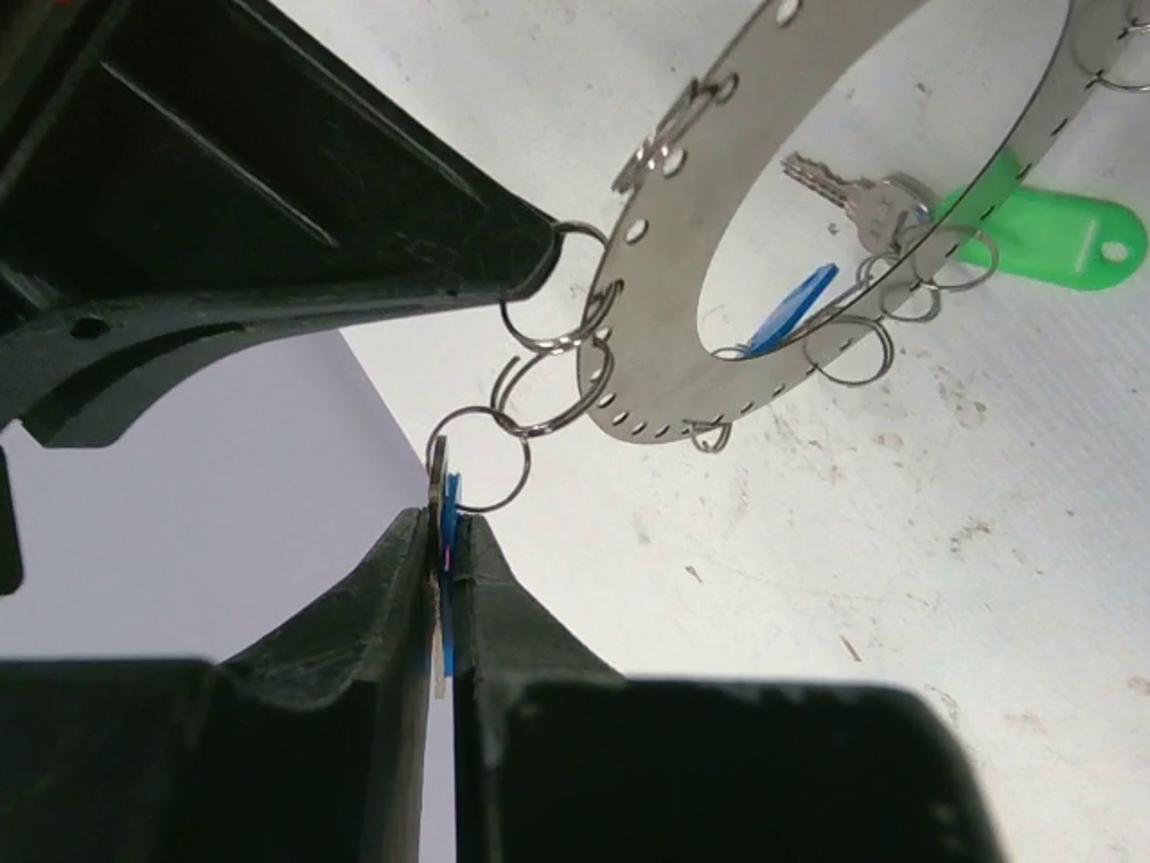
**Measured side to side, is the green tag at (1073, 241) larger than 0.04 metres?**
no

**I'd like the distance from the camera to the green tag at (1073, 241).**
7.5 inches

